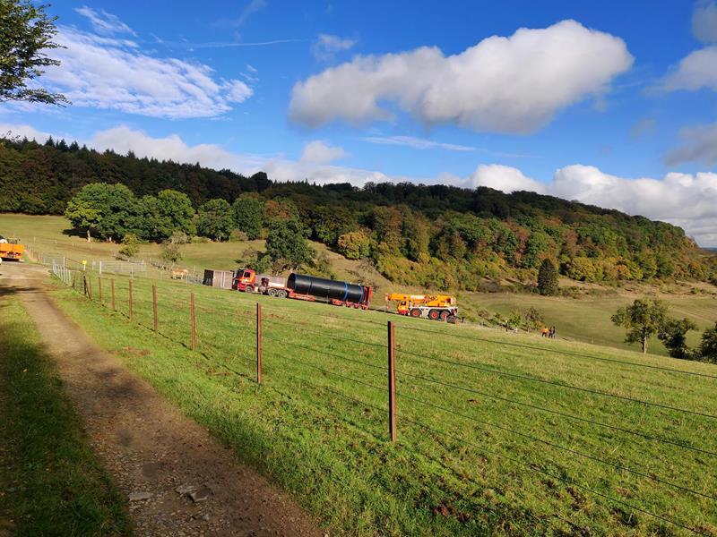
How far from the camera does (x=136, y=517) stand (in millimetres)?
4465

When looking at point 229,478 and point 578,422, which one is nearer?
point 229,478

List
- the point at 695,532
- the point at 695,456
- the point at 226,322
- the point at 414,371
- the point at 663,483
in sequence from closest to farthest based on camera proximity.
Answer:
the point at 695,532
the point at 663,483
the point at 695,456
the point at 414,371
the point at 226,322

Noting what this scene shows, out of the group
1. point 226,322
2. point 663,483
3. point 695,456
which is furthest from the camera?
point 226,322

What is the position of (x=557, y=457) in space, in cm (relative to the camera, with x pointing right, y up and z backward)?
(326, -311, -678)

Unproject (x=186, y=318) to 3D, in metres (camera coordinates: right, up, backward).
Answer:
(-8.00, -2.32, -19.27)

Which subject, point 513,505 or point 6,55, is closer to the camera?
point 513,505

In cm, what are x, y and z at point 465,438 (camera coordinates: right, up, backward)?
(188, -300, -726)

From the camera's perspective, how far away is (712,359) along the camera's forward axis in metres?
40.7

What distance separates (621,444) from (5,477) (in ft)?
31.4

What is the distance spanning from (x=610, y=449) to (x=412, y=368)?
643cm

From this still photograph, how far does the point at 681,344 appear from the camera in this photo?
4603 centimetres

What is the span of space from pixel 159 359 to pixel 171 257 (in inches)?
2691

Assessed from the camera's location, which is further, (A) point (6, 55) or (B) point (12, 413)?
(A) point (6, 55)

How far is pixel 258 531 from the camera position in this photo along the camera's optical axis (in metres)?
4.41

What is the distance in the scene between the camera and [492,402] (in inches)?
390

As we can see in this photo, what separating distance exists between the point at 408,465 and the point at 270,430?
2.34 metres

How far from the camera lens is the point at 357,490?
16.9ft

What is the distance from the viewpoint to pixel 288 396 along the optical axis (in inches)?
338

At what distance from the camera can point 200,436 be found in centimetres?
655

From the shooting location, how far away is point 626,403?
35.4ft

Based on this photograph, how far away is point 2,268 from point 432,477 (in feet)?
149

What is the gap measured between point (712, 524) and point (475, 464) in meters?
2.89
